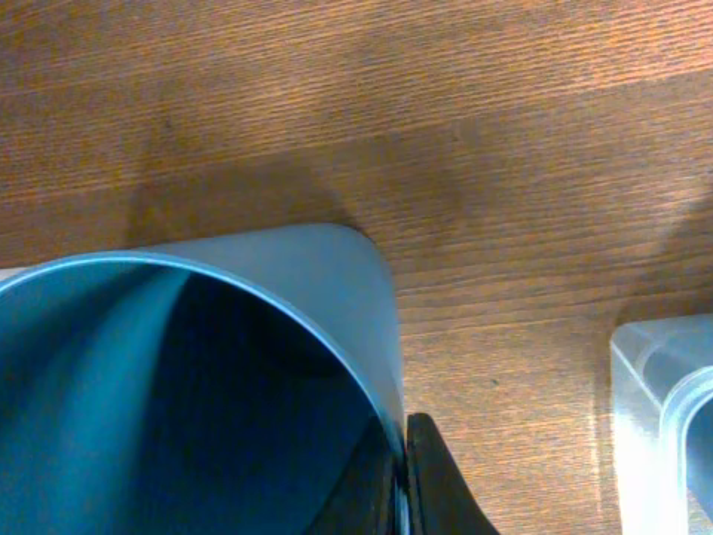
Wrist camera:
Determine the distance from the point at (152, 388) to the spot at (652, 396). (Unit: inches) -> 6.2
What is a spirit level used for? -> It's used to check whether a surface is perfectly horizontal or vertical.
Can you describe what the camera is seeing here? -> A large blue, round-rimmed container, open towards the camera, fills the lower left above a brown wooden surface. Dark gripper tips reach in from the bottom and meet its rim. At the right edge is part of a clear or pale plastic object with a round opening.
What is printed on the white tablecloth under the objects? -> There's no tablecloth; it's bare brown wood.
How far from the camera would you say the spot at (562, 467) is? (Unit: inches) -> 9.4
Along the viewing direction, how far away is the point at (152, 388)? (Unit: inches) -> 5.7
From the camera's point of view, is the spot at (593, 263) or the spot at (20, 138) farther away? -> spot at (20, 138)
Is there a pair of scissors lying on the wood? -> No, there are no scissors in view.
